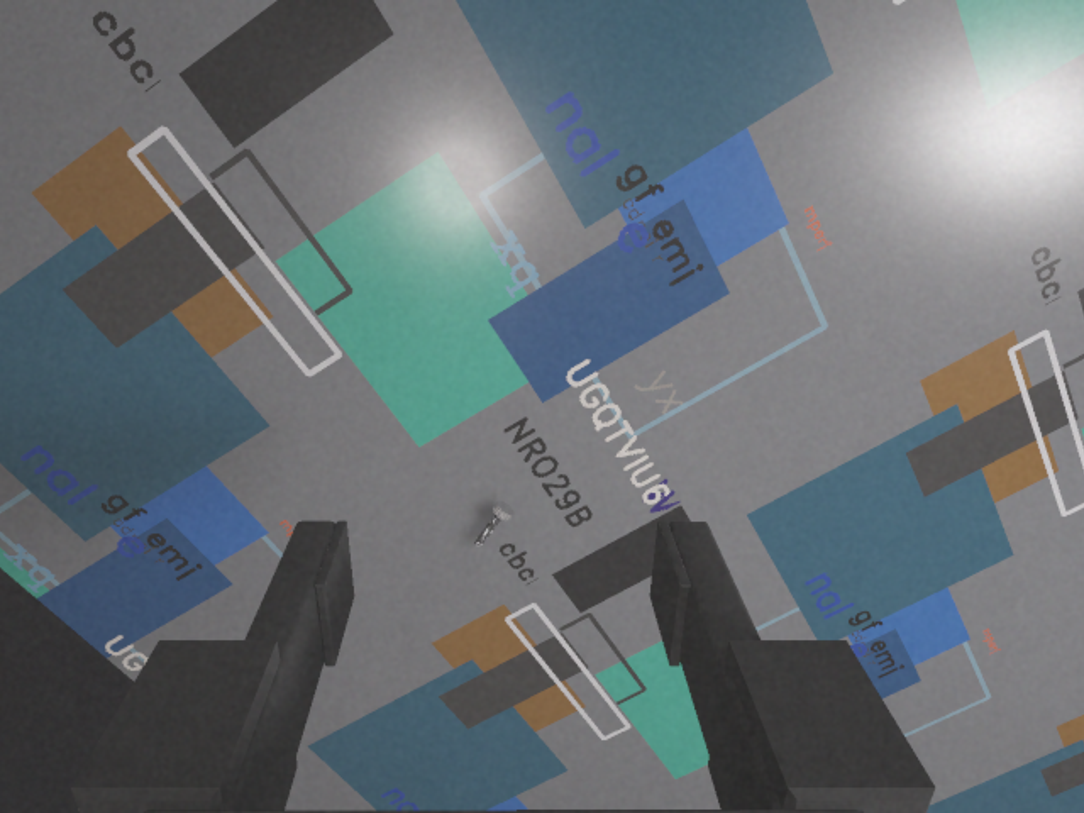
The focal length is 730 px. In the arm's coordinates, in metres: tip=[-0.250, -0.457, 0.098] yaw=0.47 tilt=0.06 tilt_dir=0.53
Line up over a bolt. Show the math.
Bolt: at (500, 515)
Where the gripper would land: (484, 395)
Gap right in the image ≈ 0.006 m
Gap up in the image ≈ -0.042 m
Image right, in the arm's axes = (cos(yaw), sin(yaw)) = (cos(0.47), sin(0.47)) = (0.892, 0.453)
Image up, in the arm's axes = (-sin(yaw), cos(yaw)) = (-0.453, 0.892)
Move = gap right · image right + gap up · image up = 0.006 · (0.892, 0.453) + (-0.042) · (-0.453, 0.892) = (0.024, -0.035) m
New position = tip + move = (-0.250, -0.457) + (0.024, -0.035) = (-0.226, -0.492) m
Length of the move = √(0.024² + (-0.035)²) = 0.042 m
Lined up to begin with (within 0.02 m)? 0.042 ≥ 0.02, so no
